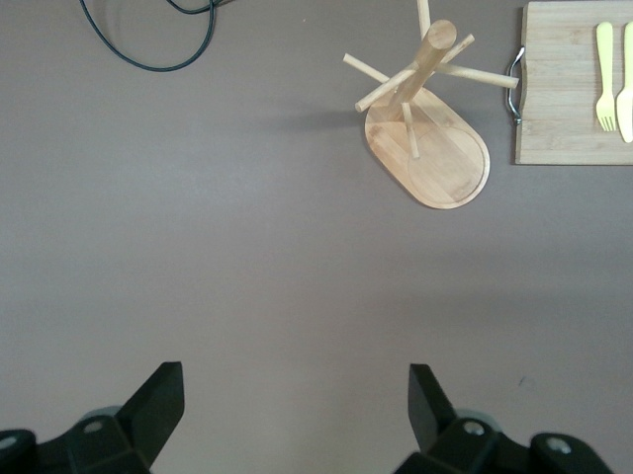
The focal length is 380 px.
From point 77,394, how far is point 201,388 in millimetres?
224

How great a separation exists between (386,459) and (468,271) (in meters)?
0.356

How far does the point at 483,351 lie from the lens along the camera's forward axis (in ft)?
2.084

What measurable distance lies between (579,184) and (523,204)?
0.300 feet

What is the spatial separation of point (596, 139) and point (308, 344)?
0.557m

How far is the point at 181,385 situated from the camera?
15.4 centimetres

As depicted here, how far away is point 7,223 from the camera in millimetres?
650

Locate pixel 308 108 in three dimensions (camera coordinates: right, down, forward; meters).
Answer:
(-0.019, -0.213, 0.613)

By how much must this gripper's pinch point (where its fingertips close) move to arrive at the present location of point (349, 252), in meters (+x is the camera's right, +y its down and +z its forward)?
(0.059, -0.044, 0.466)

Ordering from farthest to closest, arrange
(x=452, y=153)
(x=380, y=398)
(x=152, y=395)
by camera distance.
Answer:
1. (x=380, y=398)
2. (x=452, y=153)
3. (x=152, y=395)

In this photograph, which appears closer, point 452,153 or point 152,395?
point 152,395

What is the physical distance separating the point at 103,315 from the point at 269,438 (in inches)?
14.15

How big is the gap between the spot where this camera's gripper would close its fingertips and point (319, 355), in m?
0.501

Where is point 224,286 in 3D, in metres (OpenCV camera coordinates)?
(-0.161, 0.077, 0.644)

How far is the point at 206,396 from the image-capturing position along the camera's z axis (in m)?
0.663

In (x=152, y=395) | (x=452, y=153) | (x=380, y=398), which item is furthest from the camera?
(x=380, y=398)

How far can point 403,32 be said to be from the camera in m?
0.597

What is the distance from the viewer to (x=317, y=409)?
657mm

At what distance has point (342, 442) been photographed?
66.1 centimetres

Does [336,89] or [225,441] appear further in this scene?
[225,441]

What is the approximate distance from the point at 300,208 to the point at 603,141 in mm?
480

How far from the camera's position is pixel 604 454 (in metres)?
0.641

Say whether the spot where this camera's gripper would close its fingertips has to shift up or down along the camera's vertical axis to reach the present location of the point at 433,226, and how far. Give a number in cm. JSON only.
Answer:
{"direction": "up", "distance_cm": 8.6}

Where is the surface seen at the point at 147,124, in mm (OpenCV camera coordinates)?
(-282, -191, 626)

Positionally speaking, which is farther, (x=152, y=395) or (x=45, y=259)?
(x=45, y=259)

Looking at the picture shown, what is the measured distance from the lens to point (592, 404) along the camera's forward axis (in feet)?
2.083

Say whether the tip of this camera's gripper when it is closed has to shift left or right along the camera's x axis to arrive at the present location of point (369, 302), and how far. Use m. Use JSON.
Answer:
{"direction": "right", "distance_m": 0.093}
